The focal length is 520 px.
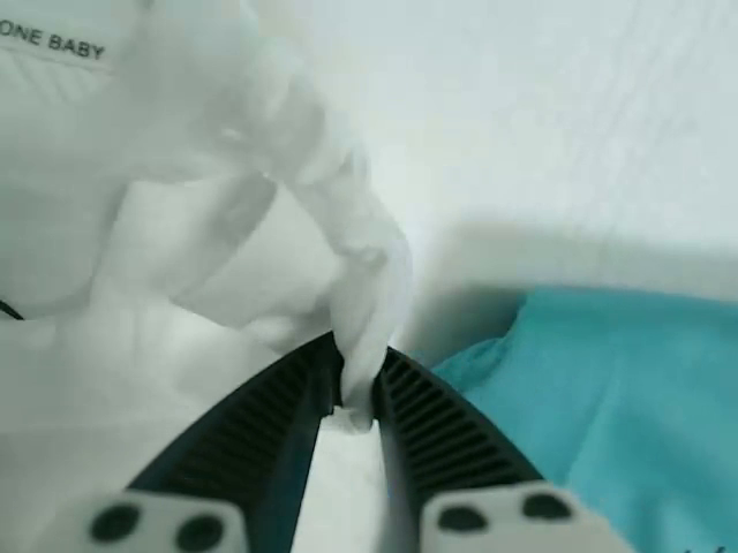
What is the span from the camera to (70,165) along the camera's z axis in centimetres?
13.4

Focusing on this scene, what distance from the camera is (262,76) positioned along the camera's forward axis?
0.412 feet

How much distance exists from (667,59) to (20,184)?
167mm

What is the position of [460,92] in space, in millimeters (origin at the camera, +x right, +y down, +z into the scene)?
(20, -46, 130)

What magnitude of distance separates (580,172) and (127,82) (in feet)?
0.384

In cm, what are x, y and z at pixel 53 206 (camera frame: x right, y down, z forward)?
(-8.7, -1.9, 13.9)

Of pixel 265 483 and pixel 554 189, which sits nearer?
pixel 265 483

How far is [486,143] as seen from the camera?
0.135m

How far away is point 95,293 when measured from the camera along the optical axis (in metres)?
0.148

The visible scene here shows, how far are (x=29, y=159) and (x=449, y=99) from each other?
108mm

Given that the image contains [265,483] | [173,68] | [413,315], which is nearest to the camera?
[265,483]

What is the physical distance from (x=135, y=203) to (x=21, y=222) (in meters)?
0.032

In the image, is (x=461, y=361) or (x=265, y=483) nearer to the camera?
(x=265, y=483)

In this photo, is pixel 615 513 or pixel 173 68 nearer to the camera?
pixel 173 68

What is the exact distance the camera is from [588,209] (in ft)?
0.464

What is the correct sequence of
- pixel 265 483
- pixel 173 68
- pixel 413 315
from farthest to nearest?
pixel 413 315 → pixel 173 68 → pixel 265 483

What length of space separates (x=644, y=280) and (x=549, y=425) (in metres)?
0.052

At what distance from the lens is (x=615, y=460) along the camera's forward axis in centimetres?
13.8

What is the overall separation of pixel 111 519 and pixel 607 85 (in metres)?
0.136

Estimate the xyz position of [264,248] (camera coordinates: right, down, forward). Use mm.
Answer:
(-31, -8, 138)

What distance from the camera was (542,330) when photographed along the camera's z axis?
0.125m

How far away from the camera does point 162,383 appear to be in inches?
6.23

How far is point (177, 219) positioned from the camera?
0.141m
